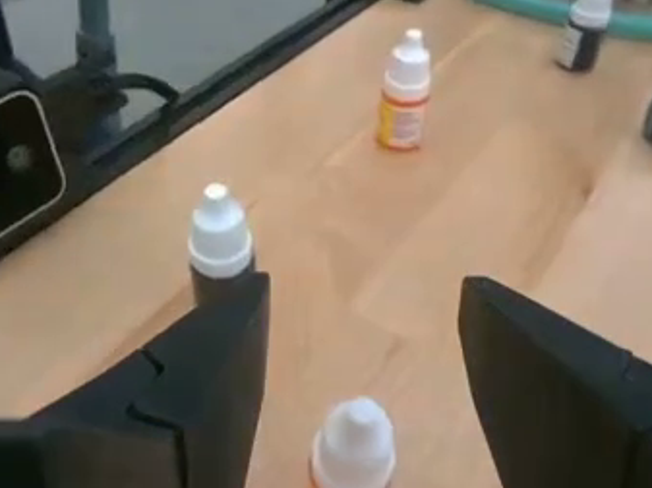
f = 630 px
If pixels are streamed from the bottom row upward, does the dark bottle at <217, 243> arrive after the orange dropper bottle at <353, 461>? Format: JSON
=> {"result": "yes"}
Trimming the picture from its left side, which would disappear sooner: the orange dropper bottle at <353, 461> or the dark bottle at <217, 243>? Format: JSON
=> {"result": "the dark bottle"}
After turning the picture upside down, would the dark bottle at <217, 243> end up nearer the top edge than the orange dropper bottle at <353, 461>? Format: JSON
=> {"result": "no"}
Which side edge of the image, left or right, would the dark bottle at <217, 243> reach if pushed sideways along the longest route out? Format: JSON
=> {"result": "right"}
